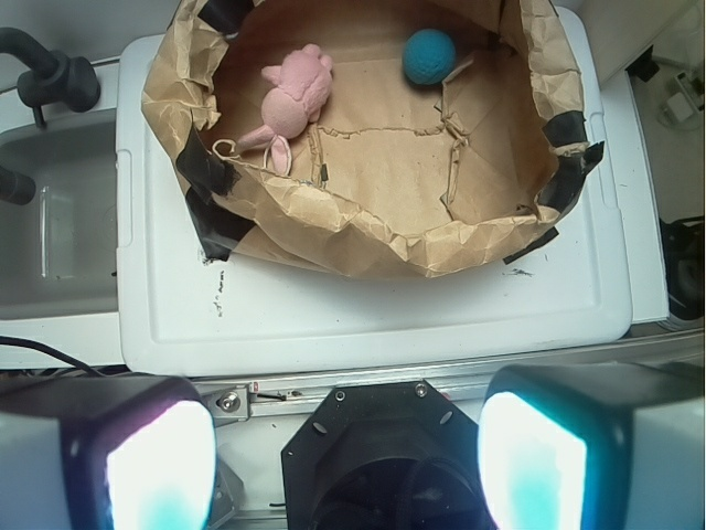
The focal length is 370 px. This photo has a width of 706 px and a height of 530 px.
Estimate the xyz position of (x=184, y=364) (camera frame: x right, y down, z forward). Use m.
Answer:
(-0.116, 0.073, 0.277)

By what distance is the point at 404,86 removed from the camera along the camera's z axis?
0.280 m

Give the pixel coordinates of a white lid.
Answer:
(364, 320)

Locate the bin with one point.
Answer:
(332, 226)

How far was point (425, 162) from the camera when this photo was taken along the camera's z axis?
0.274m

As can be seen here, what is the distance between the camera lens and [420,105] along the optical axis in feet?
0.914

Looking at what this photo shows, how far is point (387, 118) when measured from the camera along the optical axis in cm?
27.8

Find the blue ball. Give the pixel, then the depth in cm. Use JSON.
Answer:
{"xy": [429, 56], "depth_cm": 25.6}

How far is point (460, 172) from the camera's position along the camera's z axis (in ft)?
0.893

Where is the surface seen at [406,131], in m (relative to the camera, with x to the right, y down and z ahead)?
(0.055, -0.106, 0.277)

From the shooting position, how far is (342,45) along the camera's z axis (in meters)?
0.278

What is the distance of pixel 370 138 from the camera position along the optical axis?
277 millimetres

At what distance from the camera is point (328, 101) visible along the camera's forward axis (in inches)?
11.05
